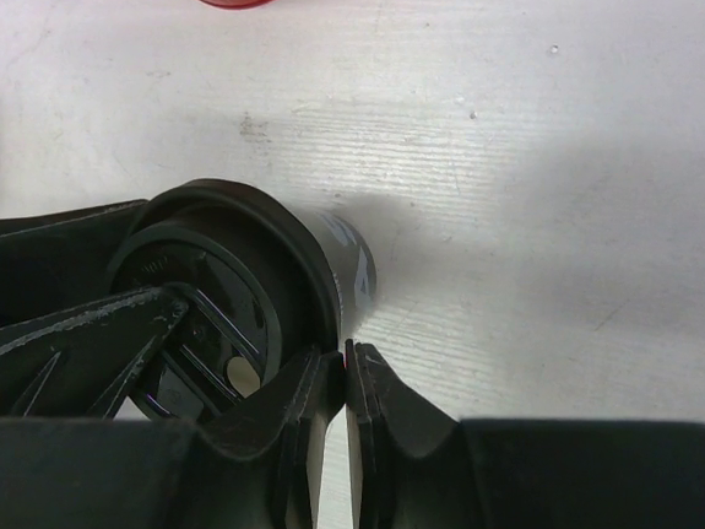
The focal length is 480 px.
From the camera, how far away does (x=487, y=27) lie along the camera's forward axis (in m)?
0.196

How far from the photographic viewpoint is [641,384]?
199 millimetres

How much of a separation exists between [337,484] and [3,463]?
24.6 cm

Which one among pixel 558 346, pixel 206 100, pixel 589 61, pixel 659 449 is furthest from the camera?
pixel 206 100

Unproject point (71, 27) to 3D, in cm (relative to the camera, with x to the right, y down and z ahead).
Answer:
(-15.7, -13.2, 26.3)

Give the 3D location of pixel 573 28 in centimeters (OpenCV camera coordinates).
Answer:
(8.5, -9.0, 18.7)

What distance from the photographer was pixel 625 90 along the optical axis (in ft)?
0.607

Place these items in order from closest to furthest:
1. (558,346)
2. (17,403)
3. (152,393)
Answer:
(17,403), (152,393), (558,346)

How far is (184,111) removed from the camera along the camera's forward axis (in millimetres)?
248

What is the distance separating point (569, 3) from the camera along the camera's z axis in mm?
186

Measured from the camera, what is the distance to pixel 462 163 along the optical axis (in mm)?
208

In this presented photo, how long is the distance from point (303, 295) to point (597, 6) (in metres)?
0.156

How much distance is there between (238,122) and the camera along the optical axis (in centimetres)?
23.9

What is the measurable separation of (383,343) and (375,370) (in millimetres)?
122

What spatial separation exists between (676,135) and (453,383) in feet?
0.438

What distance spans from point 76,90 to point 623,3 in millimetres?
272

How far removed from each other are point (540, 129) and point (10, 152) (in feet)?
1.004

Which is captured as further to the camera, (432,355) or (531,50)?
(432,355)

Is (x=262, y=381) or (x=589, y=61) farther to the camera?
(x=589, y=61)

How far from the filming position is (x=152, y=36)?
0.247 meters

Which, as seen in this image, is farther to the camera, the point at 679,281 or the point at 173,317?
the point at 679,281

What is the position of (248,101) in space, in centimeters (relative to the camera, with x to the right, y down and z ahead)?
(-5.1, -8.0, 23.5)

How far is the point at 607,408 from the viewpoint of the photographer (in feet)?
0.672
